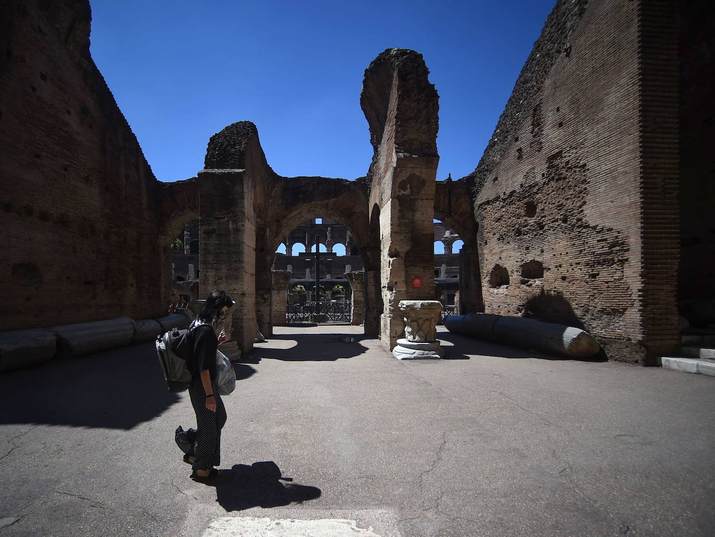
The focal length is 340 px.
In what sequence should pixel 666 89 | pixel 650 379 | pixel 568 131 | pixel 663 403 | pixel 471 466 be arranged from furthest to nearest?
1. pixel 568 131
2. pixel 666 89
3. pixel 650 379
4. pixel 663 403
5. pixel 471 466

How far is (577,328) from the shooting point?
312 inches

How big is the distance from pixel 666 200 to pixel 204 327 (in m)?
8.50

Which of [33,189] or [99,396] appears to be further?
[33,189]

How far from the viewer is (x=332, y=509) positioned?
86.1 inches

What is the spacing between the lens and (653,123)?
6818 millimetres

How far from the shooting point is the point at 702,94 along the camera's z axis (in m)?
9.41

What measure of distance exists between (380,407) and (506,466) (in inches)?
67.4

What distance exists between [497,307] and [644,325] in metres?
5.21

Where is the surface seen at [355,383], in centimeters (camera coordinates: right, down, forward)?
(-4, 184, 540)

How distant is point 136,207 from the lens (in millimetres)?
11965

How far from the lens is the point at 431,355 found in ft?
24.6

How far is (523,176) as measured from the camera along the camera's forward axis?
423 inches

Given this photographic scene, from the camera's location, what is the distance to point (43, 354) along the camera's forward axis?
654cm

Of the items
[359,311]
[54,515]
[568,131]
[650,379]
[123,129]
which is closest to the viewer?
[54,515]

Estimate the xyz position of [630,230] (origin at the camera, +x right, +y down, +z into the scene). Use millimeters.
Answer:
(5500, -772, 6953)

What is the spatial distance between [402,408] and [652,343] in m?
5.62

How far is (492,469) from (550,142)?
9466mm

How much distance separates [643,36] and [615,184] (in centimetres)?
288

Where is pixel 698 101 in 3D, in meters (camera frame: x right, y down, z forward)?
(9.32, -4.57, 9.46)

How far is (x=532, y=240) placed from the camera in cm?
1018

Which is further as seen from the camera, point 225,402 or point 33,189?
point 33,189

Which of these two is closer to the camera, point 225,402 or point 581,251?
point 225,402
